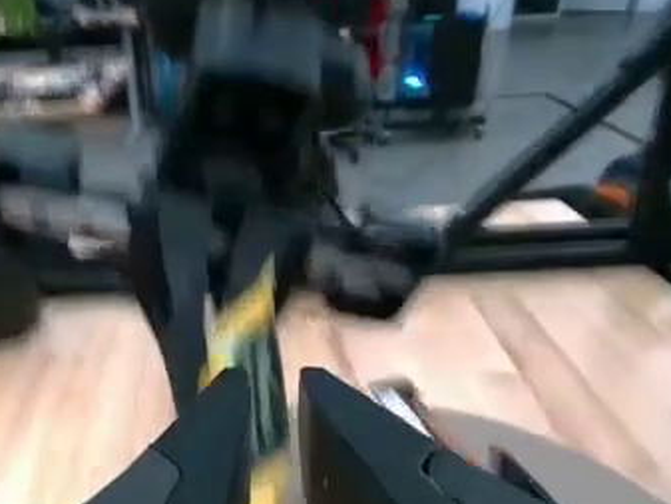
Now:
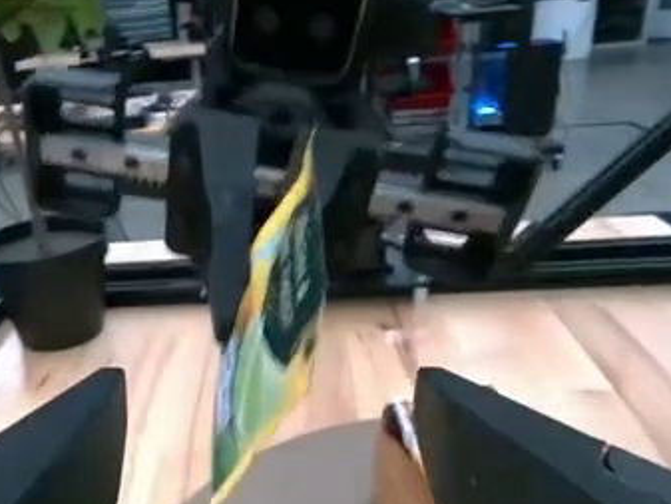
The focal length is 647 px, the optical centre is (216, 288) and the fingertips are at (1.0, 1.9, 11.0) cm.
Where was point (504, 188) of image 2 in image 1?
[411, 254]
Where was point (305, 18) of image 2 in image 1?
[256, 109]
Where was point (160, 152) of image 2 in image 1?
[117, 220]
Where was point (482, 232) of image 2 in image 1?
[391, 286]
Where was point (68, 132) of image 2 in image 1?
[26, 186]
